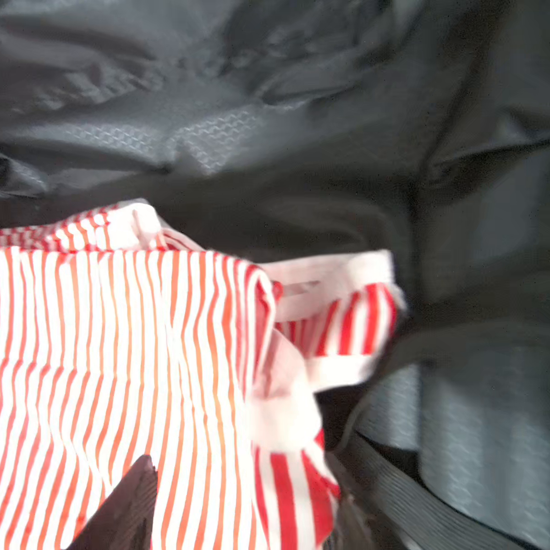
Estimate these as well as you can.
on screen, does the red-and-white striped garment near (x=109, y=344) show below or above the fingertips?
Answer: above
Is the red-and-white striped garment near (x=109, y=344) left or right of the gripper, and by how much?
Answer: left: 6.5 cm
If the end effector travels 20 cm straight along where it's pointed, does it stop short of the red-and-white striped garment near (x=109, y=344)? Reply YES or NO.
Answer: NO
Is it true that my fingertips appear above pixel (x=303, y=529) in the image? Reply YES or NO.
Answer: YES
